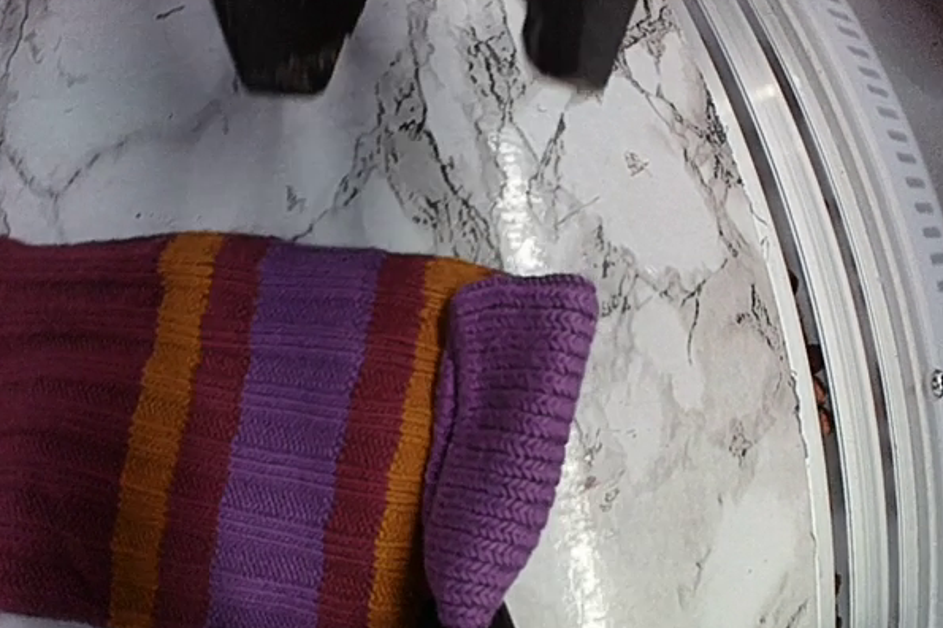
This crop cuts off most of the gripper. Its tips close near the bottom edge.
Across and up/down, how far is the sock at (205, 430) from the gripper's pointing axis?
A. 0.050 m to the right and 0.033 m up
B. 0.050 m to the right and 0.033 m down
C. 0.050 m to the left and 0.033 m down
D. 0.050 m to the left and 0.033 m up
D. 0.050 m to the left and 0.033 m up
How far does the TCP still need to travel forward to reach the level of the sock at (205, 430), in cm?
1.5 cm.
